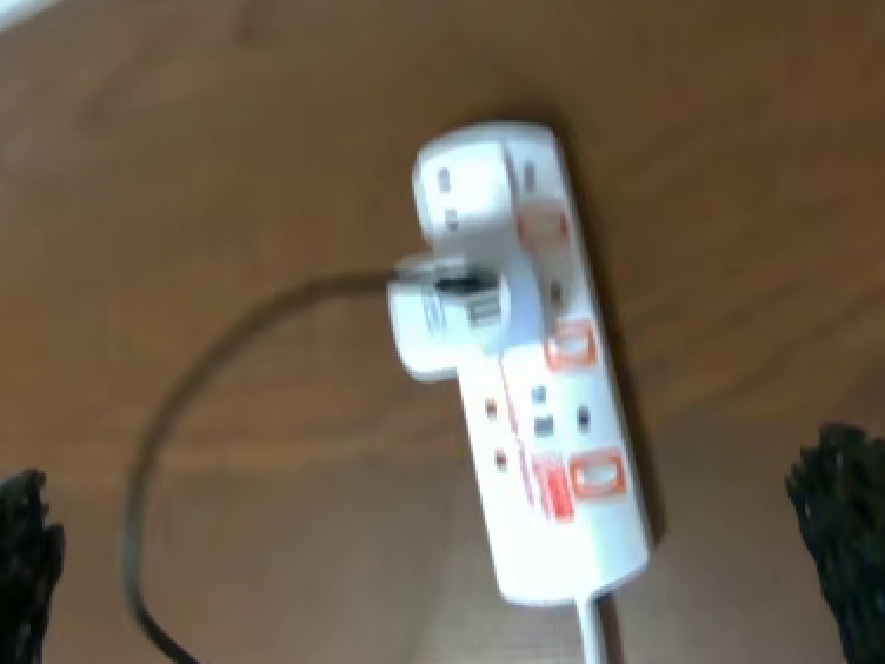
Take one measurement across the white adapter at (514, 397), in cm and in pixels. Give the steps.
Physical span ≈ 20.9 cm
Opposite edges: (452, 134), (564, 604)
Span in the image = sqrt((564 - 452)^2 + (604 - 134)^2) = 483 px
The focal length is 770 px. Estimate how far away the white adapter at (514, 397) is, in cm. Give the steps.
Depth = focal length * physical span / span in the image = 770 * 20.9 / 483 = 33.3 cm
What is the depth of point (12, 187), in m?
0.55
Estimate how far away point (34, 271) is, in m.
0.52
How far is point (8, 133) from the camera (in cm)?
55.7
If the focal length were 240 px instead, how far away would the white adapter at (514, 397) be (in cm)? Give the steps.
Depth = focal length * physical span / span in the image = 240 * 20.9 / 483 = 10.4 cm
